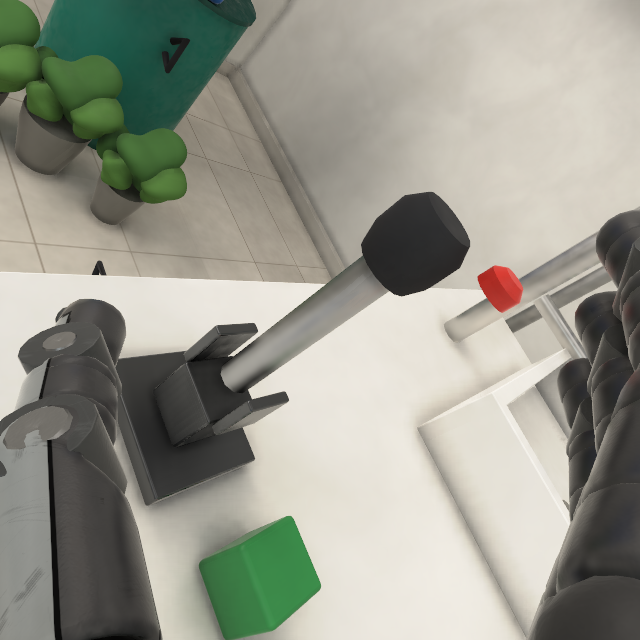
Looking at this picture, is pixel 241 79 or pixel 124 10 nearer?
pixel 124 10

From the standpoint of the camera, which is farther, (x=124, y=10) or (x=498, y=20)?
(x=498, y=20)

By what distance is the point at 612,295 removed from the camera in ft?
0.403

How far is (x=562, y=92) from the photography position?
6.420 feet

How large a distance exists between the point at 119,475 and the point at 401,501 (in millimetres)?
438

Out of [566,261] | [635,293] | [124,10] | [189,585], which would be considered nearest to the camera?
[635,293]

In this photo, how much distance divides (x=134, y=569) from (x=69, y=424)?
3.3 cm

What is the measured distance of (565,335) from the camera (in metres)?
0.973

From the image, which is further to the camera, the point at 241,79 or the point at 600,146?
the point at 241,79

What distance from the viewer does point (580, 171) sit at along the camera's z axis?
1.930 meters

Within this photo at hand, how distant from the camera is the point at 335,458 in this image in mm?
447

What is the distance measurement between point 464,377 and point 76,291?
0.631m

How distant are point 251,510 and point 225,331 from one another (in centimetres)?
15.0

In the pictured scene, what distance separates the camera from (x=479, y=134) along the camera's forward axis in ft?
7.109

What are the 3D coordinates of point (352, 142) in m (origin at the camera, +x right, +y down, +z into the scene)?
(0.183, -1.000, 2.577)

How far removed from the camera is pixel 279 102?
2.877 metres

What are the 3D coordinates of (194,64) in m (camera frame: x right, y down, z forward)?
(-0.452, -0.920, 1.647)

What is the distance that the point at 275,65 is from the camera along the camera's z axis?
288.3 cm

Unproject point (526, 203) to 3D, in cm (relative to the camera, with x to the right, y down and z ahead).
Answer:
(92.9, -52.4, 205.9)

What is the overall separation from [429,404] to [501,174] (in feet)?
5.928

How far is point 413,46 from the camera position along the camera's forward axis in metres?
2.342

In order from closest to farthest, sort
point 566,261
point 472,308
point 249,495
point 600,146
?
1. point 249,495
2. point 566,261
3. point 472,308
4. point 600,146

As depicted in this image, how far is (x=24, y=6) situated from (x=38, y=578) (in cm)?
171.6
